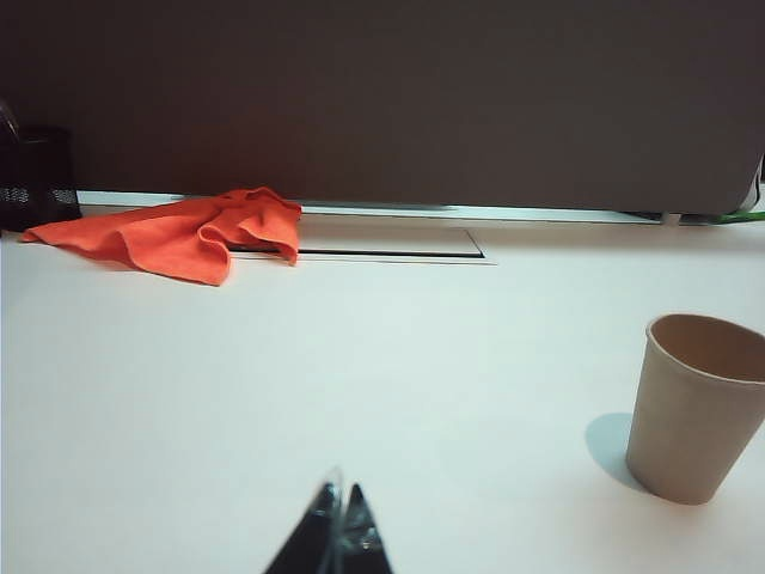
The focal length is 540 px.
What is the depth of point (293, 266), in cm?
57.1
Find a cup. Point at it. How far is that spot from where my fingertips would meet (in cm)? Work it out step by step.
Where the fingertips would meet: pixel (339, 506), depth: about 9.5 cm
Cup: pixel (699, 405), depth: about 28.4 cm
Forward = object depth - fingertip depth = 28.4 - 9.5 = 18.9 cm
Right of the fingertips: about 16.9 cm
Down from the fingertips: about 2.3 cm
Straight-line distance = sqrt(forward^2 + right^2 + down^2) = sqrt(18.9^2 + 16.9^2 + 2.3^2) = 25.5 cm
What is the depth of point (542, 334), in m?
0.48
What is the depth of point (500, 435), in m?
0.36
